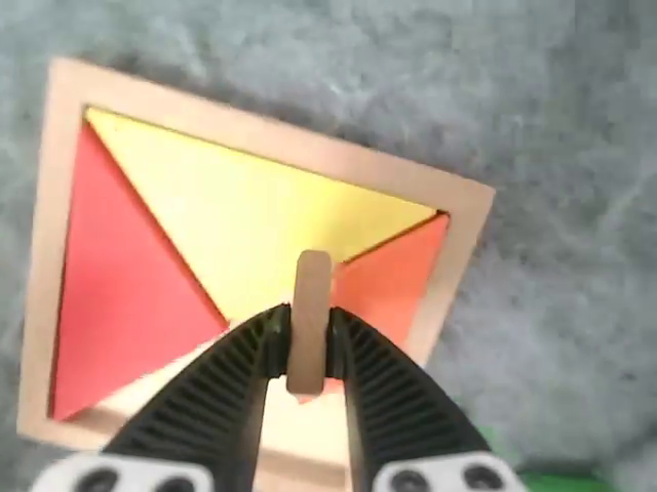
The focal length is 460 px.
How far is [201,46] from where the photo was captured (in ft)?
0.416

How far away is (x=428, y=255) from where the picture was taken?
13.3 centimetres

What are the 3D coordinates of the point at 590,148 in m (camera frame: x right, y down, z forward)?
(0.075, -0.026, 0.131)

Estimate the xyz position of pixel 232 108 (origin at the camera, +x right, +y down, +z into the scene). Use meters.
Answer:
(-0.025, -0.036, 0.128)

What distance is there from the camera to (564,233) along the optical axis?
5.47 inches

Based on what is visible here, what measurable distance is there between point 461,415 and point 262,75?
98 millimetres

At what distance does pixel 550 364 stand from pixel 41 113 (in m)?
0.174

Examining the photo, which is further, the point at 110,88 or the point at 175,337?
the point at 175,337

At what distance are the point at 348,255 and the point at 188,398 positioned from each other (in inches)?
2.38

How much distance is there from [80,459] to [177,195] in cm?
7.6

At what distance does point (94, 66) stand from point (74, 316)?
76 mm

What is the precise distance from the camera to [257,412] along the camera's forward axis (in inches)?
3.75

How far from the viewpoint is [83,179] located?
0.131 m

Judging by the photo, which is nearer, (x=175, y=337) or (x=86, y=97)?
(x=86, y=97)

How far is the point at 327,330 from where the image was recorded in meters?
0.119

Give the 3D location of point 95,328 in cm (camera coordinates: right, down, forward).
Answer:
(-7.1, 2.8, 14.7)

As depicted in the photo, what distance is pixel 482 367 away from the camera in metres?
0.155

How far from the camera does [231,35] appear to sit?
0.412ft

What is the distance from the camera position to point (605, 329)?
14.8 centimetres

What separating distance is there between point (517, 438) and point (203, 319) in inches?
4.54
